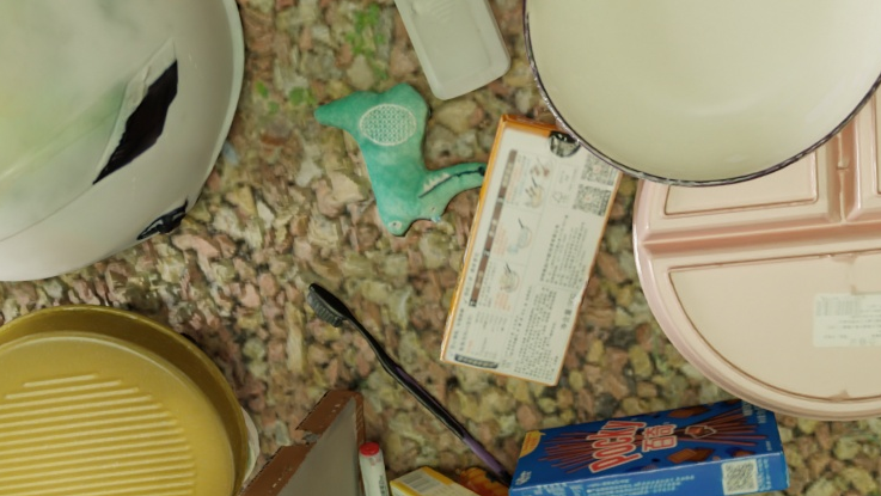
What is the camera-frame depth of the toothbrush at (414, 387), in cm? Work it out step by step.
Edges: (307, 288), (509, 473)
Real size parallel to the image plane ≈ 17.9 cm
Size in pixels = √((509 − 307)² + (473 − 288)²) = 274 px
Focal length ≈ 1100 px
Depth = focal length × real size / size in pixels = 1100 × 17.9 / 274 = 71.9 cm
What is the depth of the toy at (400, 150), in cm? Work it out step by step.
Edges: (355, 92), (438, 222)
Real size parallel to the image plane ≈ 9.2 cm
Size in pixels = √((438 − 355)² + (222 − 92)²) = 154 px
Depth = focal length × real size / size in pixels = 1100 × 9.2 / 154 = 65.7 cm
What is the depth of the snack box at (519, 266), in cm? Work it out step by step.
Edges: (558, 132), (494, 373)
Real size parallel to the image plane ≈ 14.9 cm
Size in pixels = √((558 − 494)² + (373 − 132)²) = 249 px
Depth = focal length × real size / size in pixels = 1100 × 14.9 / 249 = 65.8 cm
